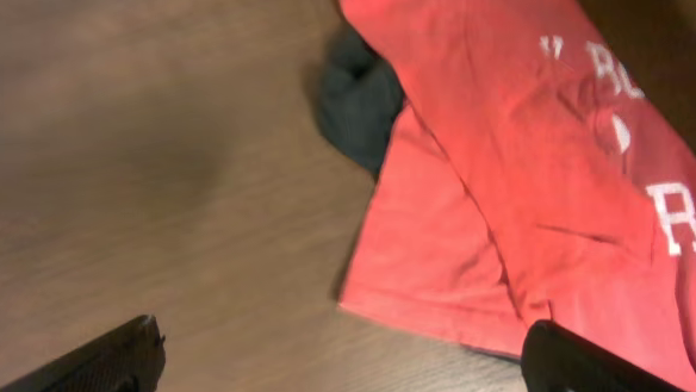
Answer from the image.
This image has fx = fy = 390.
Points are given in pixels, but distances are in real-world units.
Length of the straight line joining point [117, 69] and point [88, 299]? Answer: 15.9cm.
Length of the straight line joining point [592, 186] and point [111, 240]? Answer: 32.8cm.
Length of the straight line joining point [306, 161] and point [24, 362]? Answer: 20.6cm.
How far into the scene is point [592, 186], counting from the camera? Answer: 27.5cm.
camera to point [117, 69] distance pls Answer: 27.2cm.
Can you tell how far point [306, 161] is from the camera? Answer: 27.3cm.
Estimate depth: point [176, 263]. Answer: 24.4cm.
